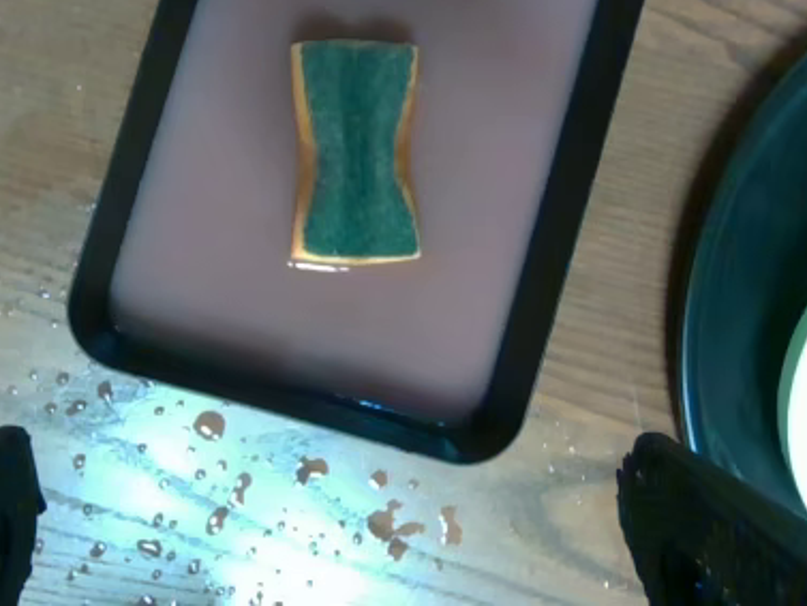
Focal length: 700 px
Is the width of the green sponge at pixel (356, 230) above 2.3 centimeters?
A: No
B: Yes
Answer: B
